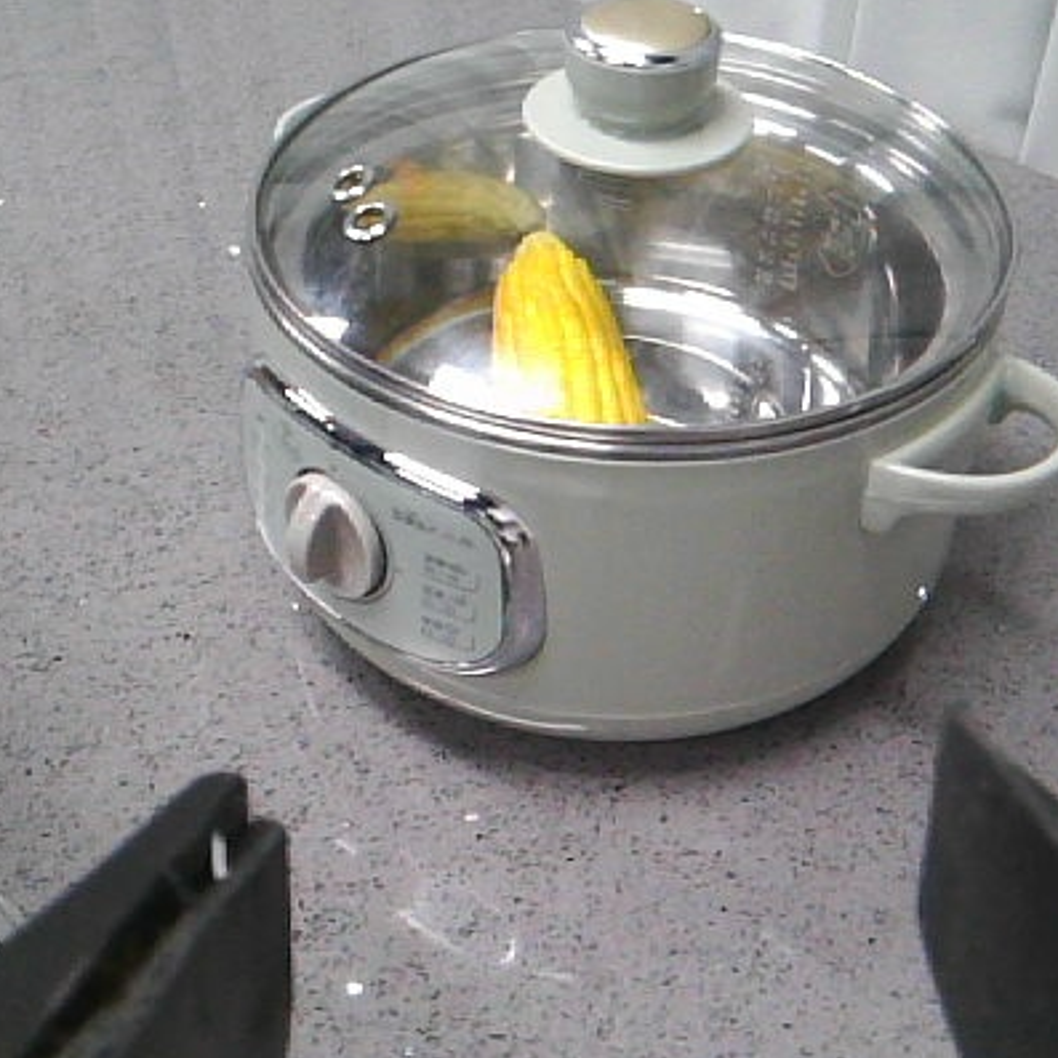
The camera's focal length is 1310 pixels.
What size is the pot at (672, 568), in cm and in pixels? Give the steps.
Real size ≈ 24.9 cm
Edge pixels: (257, 514), (1009, 229)
Size in pixels = √((1009 - 257)² + (514 - 229)²) = 804 px
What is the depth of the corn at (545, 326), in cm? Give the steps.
Real size ≈ 4.3 cm
Edge pixels: (494, 326), (616, 326)
Size in pixels = 616 - 494 = 122 px
Distance from the camera = focal length × real size / size in pixels = 1310 × 4.3 / 122 = 46.2 cm
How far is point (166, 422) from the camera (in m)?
0.55
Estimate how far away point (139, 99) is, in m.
0.78
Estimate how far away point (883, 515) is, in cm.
36.2
